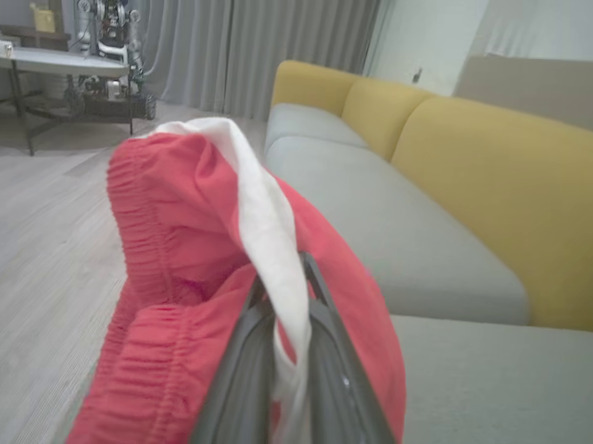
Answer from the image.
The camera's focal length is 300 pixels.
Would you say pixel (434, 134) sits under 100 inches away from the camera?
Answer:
yep
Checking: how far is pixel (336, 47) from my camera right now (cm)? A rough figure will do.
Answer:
332
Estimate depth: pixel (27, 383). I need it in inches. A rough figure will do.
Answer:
23
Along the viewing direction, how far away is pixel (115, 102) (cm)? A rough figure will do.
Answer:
233
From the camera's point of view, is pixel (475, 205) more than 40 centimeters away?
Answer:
yep
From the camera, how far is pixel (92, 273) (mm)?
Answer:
895
